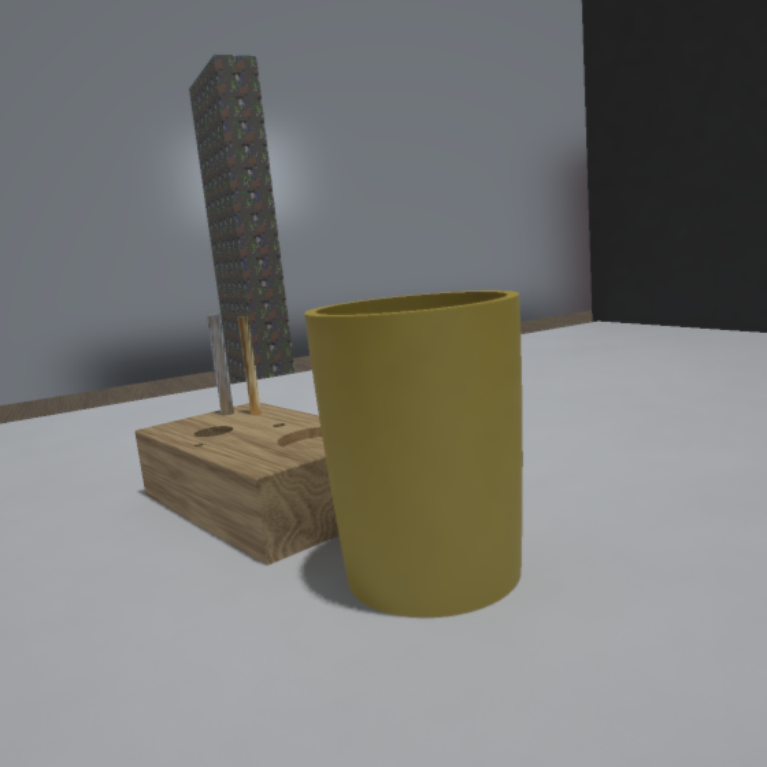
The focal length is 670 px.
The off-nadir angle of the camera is 79°.
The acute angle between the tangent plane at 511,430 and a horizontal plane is 87°.
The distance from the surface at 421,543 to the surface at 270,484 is 2.8 in.
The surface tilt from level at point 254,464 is 0°.
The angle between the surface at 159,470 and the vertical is 0°.
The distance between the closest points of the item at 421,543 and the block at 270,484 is 0.7 in.
